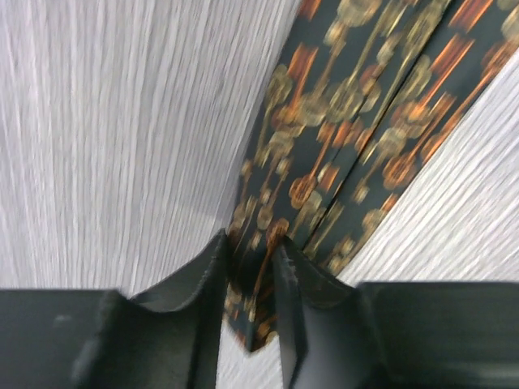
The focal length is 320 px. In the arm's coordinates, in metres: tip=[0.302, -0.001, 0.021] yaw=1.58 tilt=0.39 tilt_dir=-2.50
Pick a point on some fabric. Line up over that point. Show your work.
Fabric: at (375, 79)
Spot straight below the gripper: (253, 235)
Error right in the image ~ 0.041 m
Error up in the image ~ 0.073 m
Image right, in the arm's axes = (cos(yaw), sin(yaw)) = (cos(1.58), sin(1.58)) = (-0.009, 1.000)
Image up, in the arm's axes = (-sin(yaw), cos(yaw)) = (-1.000, -0.009)
Move = error right * image right + error up * image up = 0.041 * (-0.009, 1.000) + 0.073 * (-1.000, -0.009) = (-0.073, 0.040) m
New position = tip + move = (0.302, -0.001) + (-0.073, 0.040) = (0.229, 0.039) m
Distance to move = sqrt((-0.073)**2 + 0.040**2) = 0.083 m
Lined up to begin with (within 0.02 m)? 0.083 >= 0.02, so no
